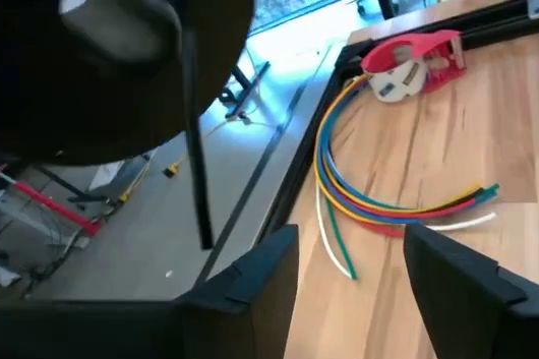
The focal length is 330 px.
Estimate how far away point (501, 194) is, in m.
0.308
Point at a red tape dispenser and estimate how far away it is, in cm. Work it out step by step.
Position in the image: (415, 61)
Edges: (368, 76), (461, 50)
Apparent size = sqrt((461 - 368)**2 + (76 - 50)**2) = 97 px
Actual size ~ 12.3 cm
Depth = focal length * actual size / apparent size = 330 * 12.3 / 97 = 41.8 cm
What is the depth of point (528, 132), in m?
0.338
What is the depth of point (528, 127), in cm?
34.2
